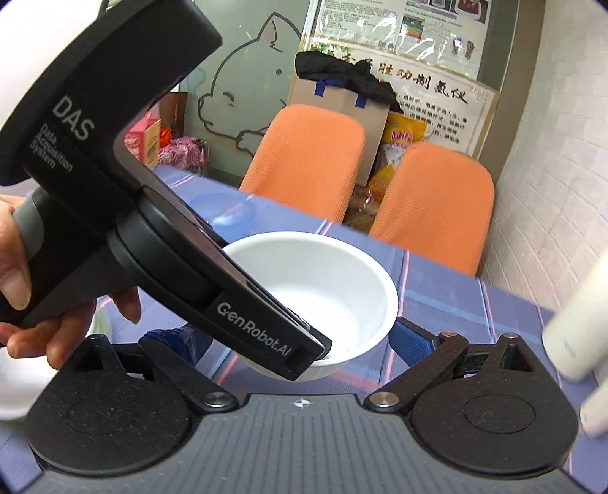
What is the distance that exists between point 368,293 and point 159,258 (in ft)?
0.367

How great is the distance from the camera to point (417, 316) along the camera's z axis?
0.340m

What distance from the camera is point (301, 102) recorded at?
3.471 ft

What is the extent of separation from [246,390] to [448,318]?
279 mm

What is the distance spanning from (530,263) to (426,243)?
34.5 cm

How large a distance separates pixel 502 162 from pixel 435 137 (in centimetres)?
33.8

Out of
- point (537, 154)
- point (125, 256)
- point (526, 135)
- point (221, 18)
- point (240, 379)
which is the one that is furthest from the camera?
point (221, 18)

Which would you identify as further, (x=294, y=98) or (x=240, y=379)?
(x=294, y=98)

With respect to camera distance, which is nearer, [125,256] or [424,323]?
[125,256]

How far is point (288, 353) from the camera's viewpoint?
0.103 metres

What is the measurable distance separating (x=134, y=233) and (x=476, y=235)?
0.916 m

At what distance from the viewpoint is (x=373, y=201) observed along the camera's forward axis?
1.108m

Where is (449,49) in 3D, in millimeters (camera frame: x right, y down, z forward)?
(609, -836, 861)

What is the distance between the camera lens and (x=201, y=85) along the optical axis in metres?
1.377

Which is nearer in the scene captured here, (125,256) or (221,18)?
(125,256)

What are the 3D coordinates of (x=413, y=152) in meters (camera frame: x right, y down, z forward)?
(0.332, -0.290, 0.788)

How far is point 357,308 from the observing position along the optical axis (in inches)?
6.10

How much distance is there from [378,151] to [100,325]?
1129mm

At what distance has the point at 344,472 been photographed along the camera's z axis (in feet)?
0.118

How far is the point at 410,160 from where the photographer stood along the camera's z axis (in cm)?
79.2

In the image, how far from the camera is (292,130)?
2.803 feet

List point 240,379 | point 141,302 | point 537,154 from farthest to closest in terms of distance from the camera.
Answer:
point 537,154
point 141,302
point 240,379

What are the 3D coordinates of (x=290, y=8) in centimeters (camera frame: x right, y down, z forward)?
(-7.0, -116.8, 101.3)
